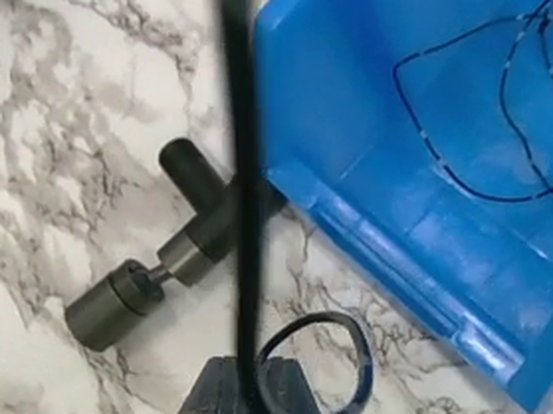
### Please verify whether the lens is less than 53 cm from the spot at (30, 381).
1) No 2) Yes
2) Yes

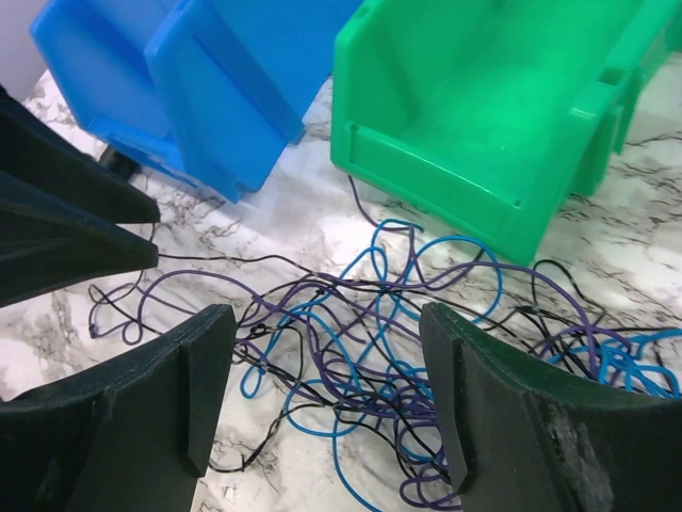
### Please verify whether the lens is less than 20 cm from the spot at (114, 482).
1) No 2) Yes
2) Yes

